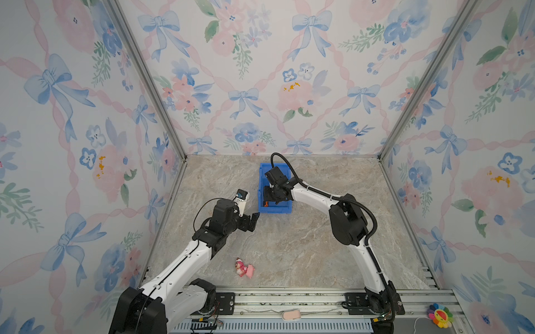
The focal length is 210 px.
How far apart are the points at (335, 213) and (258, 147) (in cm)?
74.0
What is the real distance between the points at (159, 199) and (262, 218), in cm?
51.8
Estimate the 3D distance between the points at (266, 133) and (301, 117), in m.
0.21
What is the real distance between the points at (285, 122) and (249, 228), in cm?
59.6
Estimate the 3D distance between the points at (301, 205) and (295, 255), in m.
0.25
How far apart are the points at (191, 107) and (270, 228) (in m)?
0.70
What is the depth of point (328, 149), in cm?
123.2
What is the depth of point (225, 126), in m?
1.11
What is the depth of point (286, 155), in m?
1.25
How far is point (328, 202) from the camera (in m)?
0.62
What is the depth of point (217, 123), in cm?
109.2
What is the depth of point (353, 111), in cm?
103.6
